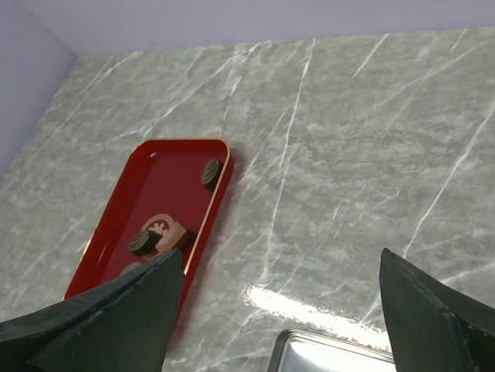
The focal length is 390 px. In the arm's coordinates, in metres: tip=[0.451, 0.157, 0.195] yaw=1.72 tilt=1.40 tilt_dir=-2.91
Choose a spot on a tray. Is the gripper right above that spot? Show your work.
Tray: pixel (172, 179)
Spot straight below the gripper: (392, 342)
Gap right in the image ≈ -0.245 m
Gap up in the image ≈ 0.210 m
Image right, in the arm's axes = (cos(yaw), sin(yaw)) = (cos(1.72), sin(1.72)) = (-0.149, 0.989)
Image up, in the arm's axes = (-sin(yaw), cos(yaw)) = (-0.989, -0.149)
Move = gap right × image right + gap up × image up = -0.245 × (-0.149, 0.989) + 0.210 × (-0.989, -0.149) = (-0.171, -0.274) m
New position = tip + move = (0.451, 0.157) + (-0.171, -0.274) = (0.280, -0.117) m
Distance to move = √((-0.171)² + (-0.274)²) = 0.323 m
Lined up (within 0.02 m)? 0.323 ≥ 0.02, so no
